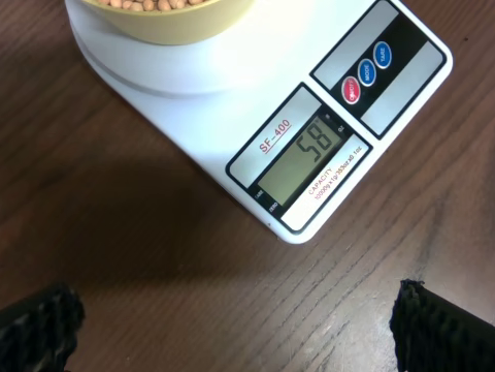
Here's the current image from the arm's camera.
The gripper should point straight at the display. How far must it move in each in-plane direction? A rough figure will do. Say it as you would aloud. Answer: Right by four centimetres, up by one centimetre.
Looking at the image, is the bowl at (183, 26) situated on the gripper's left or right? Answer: Left.
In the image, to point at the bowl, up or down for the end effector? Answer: Up.
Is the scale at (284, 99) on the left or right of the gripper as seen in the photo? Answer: Right.
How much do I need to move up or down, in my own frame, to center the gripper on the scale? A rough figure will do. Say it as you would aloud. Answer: Up by three centimetres.
